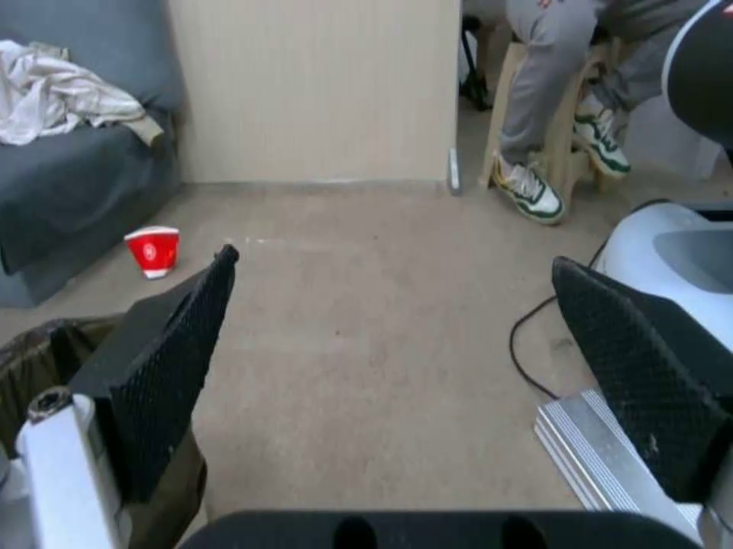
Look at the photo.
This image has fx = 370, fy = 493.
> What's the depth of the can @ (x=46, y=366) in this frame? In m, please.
About 0.509 m.
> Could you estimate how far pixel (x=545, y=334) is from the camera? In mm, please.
About 862 mm.
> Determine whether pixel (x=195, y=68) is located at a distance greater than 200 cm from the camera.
No.
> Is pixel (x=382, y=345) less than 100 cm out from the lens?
Yes.
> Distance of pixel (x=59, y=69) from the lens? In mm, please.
About 1190 mm.
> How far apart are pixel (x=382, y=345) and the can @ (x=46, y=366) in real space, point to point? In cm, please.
About 59.3 cm.
